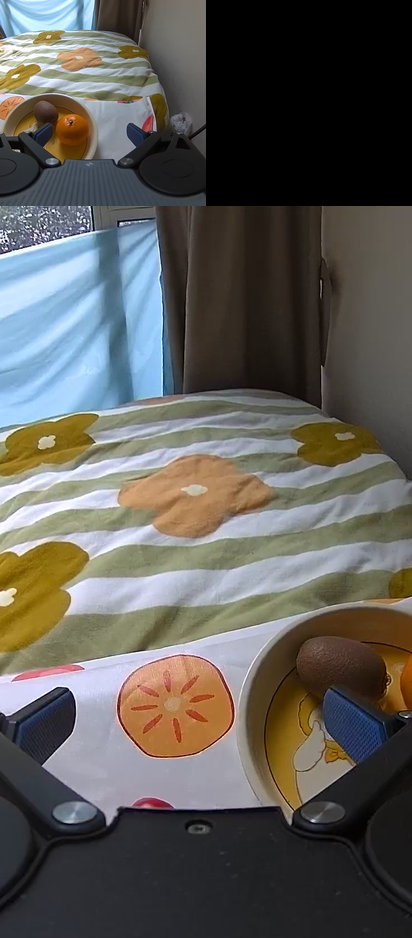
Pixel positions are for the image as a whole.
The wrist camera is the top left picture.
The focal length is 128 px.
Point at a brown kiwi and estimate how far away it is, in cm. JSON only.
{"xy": [45, 112], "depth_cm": 24.7}
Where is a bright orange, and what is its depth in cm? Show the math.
Pixel: (72, 129)
Endpoints: (72, 113), (72, 146)
Span in pixels = 146 − 113 = 33 px
Actual span ≈ 5.9 cm
Distance from the camera = focal length × actual span ÷ span in pixels = 128 × 5.9 ÷ 33 = 22.9 cm
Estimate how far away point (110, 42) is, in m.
0.956
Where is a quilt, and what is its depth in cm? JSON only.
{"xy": [69, 71], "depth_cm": 69.6}
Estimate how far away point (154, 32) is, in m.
0.903
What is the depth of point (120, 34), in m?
1.222
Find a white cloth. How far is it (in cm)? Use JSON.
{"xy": [114, 115], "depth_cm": 29.3}
